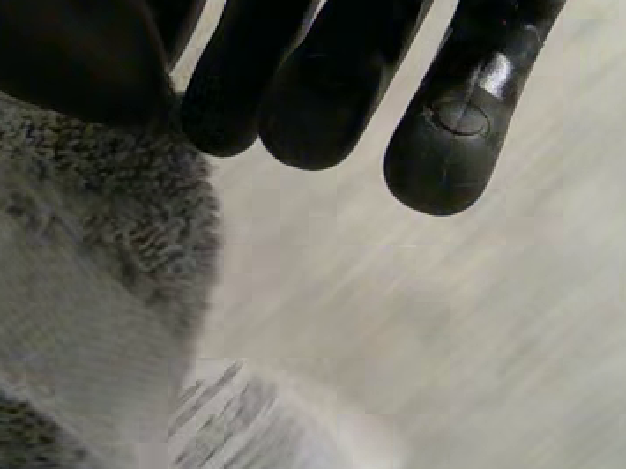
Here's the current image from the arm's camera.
Which is the more distant of the white label at pixel (260,455) and the surface at (588,108)?
surface at (588,108)
Where along the depth axis is the surface at (261,268), counting from the camera? Give it in mm.
539
Depth reading at the surface at (489,275)? Give it in mm.
559
Please compute the straight-line distance between the white label at pixel (260,455) and the surface at (605,57). Give it in mm.
434
how far between the surface at (621,379) and the surface at (418,320)
Give it in mm.
153
Please determine how far apart the surface at (261,268) and the surface at (489,275) are. Give it in mm.
175
What's the depth to the surface at (605,57)? Give it in mm.
616
